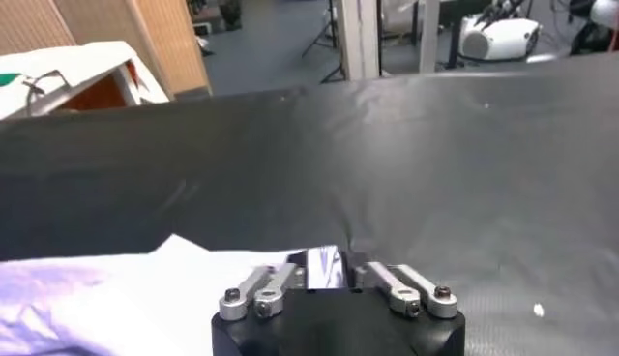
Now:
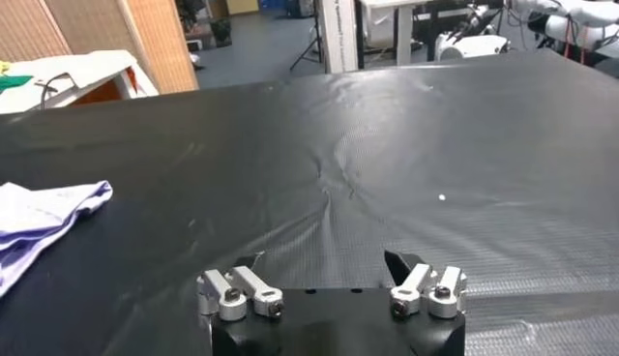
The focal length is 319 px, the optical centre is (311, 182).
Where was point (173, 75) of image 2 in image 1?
[180, 63]
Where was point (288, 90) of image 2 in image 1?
[304, 103]
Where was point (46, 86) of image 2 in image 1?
[33, 86]
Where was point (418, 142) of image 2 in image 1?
[483, 198]
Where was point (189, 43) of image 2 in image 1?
[197, 26]
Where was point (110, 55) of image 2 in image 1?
[108, 47]
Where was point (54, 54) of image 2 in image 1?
[55, 40]
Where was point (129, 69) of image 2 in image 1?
[128, 62]
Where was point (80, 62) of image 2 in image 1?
[75, 55]
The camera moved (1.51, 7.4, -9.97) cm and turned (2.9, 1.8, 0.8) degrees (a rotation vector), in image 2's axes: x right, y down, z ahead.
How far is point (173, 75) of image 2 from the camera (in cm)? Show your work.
Same point in image 1: (180, 63)
Lens distortion: small
Without the rotation = (180, 63) rotated by (-2.9, -1.8, -0.8) degrees = (169, 81)
Parallax in y = 81 − 75 = 6 px, too small to triangulate
Depth by eye ≈ 246.0 cm
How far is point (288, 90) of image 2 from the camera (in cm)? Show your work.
Same point in image 1: (304, 103)
Lens distortion: small
Without the rotation = (304, 103) rotated by (-2.9, -1.8, -0.8) degrees = (293, 120)
Parallax in y = 120 − 90 = 30 px
Pixels from centre = 120 − 182 = -62 px
Depth = (focal length × move down − pixels from centre × move ahead) / parallax = (319 × 7.4 − (-62) × (-9.97)) / 30 = (2360.6 − 618.14) / 30 = 1742.46 / 30 = 58.1 cm
